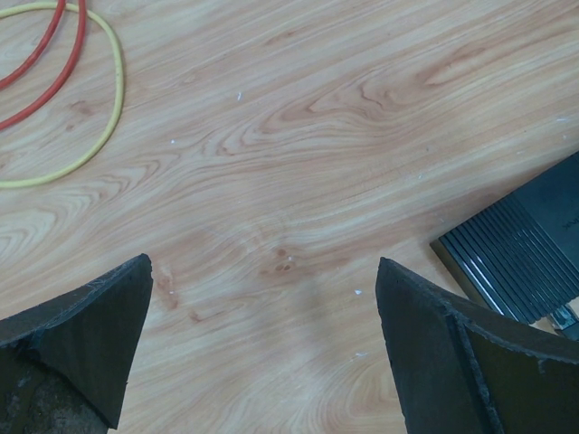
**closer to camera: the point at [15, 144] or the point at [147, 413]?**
The point at [147, 413].

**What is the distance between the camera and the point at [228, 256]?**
28.3 centimeters.

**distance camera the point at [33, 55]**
34.5 centimeters.

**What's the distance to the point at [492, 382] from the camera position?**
7.7 centimeters.

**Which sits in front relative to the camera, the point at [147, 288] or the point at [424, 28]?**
The point at [147, 288].

